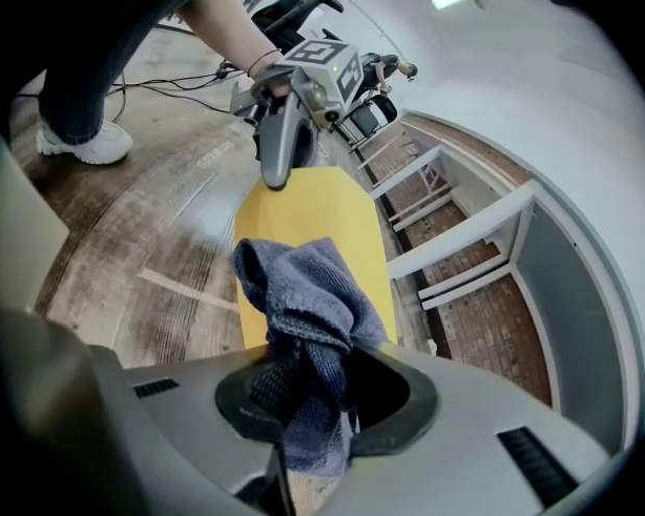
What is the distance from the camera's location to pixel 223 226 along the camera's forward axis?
266 mm

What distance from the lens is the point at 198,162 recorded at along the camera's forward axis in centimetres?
27.4

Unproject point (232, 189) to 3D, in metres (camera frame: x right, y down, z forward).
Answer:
(-0.203, -0.154, 0.318)

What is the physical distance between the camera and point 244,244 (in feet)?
0.34

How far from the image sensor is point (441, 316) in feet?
3.07

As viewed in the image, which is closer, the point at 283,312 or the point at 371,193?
the point at 283,312

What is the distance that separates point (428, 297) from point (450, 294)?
16.8 cm

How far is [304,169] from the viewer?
0.566 feet

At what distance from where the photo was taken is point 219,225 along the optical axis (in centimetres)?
26.1

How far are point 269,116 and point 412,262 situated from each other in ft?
1.98

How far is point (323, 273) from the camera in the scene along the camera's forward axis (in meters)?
0.10

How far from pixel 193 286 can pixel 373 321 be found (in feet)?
0.78

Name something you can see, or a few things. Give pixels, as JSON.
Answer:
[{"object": "cloth", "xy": [306, 289]}]

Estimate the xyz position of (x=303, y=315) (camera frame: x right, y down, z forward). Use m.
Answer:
(-0.011, 0.031, 0.083)

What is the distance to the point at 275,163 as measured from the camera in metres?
0.14

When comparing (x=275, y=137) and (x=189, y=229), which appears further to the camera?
(x=189, y=229)

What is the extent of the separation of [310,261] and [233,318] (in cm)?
19.2

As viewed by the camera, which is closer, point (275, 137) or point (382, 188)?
point (275, 137)
